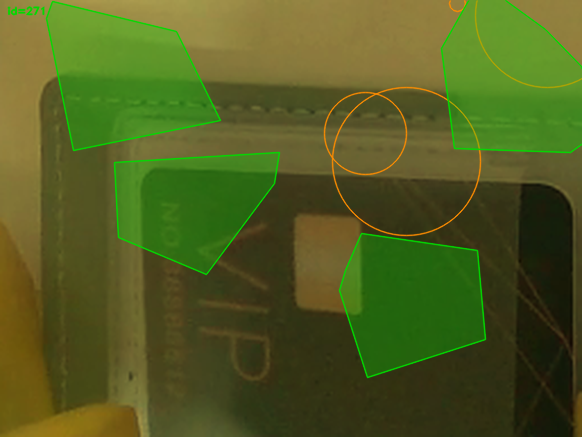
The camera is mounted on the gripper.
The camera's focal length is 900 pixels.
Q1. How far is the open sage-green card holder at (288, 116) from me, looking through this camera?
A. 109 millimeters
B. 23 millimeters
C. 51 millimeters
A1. A

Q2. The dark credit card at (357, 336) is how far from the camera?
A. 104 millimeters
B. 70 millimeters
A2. A

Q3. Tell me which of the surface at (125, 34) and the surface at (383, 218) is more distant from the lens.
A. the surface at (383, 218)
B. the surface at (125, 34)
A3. B

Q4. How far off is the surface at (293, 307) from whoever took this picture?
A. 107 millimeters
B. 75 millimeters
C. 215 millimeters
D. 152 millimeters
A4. A

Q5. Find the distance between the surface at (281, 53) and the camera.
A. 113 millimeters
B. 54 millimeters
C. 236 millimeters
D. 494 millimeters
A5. A

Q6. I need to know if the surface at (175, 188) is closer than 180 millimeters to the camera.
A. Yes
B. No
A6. A

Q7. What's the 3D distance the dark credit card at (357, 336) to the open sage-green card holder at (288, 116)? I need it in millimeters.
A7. 27 millimeters

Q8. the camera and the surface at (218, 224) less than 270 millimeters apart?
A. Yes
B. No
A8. A

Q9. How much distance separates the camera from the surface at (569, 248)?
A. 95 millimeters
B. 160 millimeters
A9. A

